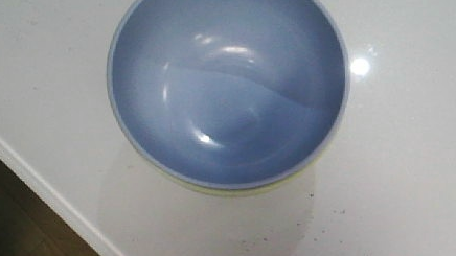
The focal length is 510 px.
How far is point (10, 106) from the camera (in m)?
0.356
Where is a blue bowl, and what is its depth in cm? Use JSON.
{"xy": [226, 67], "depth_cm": 34.2}
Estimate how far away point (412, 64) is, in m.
0.373
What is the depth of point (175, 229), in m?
0.330
